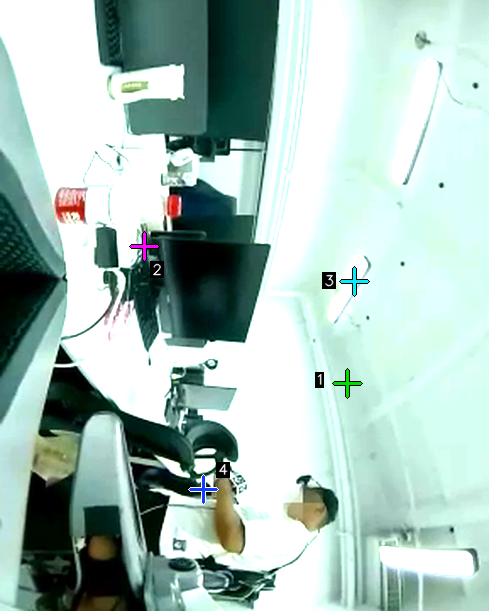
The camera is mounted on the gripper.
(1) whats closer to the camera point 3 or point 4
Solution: Point 4.
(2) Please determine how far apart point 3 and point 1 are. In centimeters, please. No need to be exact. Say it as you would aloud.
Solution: One hundred eighty centimetres.
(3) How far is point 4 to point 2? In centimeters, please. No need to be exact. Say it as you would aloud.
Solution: Two hundred fifty-seven centimetres.
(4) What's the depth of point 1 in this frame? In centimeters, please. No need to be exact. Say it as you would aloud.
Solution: Four hundred twelve centimetres.
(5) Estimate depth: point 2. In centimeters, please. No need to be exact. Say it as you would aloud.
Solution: Ninety-four centimetres.
